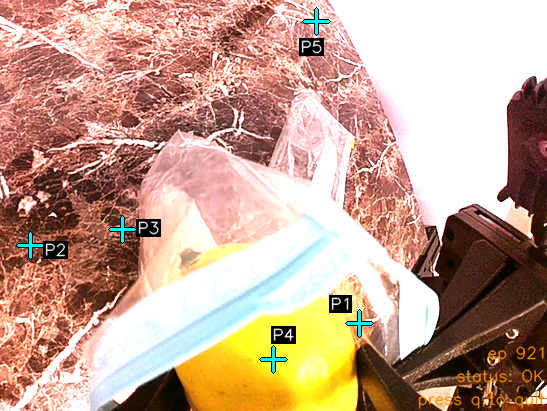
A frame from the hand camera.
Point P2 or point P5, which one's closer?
point P2

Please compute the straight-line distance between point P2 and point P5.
Estimated: 21.3in.

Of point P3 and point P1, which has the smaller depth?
Point P1.

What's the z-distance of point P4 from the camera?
It's 2.6in away.

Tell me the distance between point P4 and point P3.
Straight line: 7.2in.

